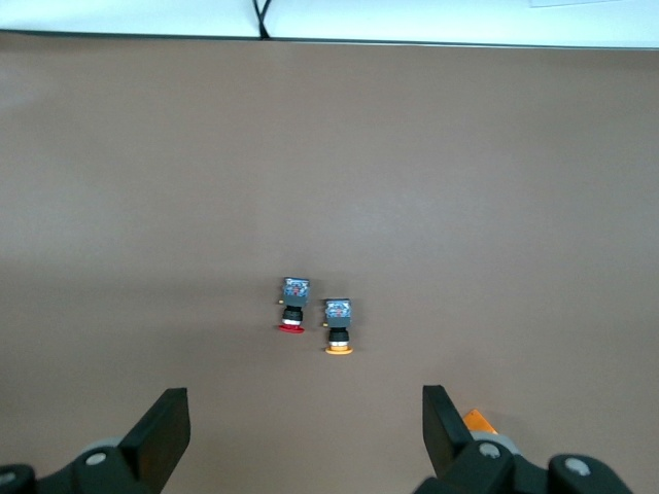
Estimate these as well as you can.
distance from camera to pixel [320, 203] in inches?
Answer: ~23.1 inches
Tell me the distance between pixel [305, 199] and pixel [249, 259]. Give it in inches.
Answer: ~4.8 inches
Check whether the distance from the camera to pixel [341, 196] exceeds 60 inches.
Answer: No
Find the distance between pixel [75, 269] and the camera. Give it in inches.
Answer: ~23.1 inches
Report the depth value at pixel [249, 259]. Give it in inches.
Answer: ~23.1 inches
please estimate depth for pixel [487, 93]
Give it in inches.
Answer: ~23.0 inches
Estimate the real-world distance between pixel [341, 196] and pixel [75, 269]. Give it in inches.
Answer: ~16.1 inches
